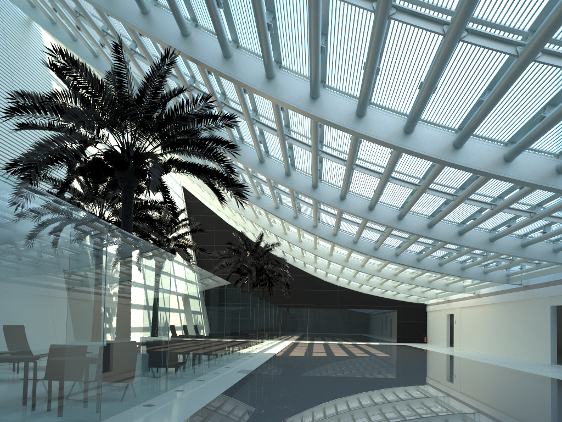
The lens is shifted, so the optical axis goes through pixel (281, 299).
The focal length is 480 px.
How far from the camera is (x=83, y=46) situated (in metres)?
16.1

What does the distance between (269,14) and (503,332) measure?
19903mm

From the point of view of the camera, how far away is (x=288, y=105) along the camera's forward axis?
9.27 m

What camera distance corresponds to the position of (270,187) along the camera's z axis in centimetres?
1814

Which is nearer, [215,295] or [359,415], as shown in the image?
[359,415]

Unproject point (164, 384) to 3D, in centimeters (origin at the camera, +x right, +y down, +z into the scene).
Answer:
(-218, 158, 896)

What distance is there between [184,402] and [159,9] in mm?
7688

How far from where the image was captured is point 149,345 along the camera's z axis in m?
8.10

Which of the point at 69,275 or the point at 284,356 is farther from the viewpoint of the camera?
the point at 284,356

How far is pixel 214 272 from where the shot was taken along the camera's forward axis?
28505 mm

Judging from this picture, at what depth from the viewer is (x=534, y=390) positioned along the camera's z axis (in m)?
10.8

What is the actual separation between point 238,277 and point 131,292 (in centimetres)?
3322

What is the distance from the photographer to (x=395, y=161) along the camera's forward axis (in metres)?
10.6

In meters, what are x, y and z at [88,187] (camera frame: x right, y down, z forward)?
(-6.18, -3.61, 15.38)

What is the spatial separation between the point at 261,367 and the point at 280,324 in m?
23.2

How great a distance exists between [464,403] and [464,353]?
707 inches

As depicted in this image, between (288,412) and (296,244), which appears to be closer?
(288,412)

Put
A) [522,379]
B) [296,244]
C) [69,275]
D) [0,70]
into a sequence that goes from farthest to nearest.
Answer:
1. [296,244]
2. [0,70]
3. [522,379]
4. [69,275]

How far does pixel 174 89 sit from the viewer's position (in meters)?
10.9

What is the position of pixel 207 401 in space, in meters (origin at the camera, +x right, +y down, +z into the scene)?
(-1.27, 1.77, 8.31)

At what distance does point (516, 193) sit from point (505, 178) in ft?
6.21

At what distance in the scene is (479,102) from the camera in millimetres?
7566

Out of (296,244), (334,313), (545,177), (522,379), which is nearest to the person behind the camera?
(545,177)
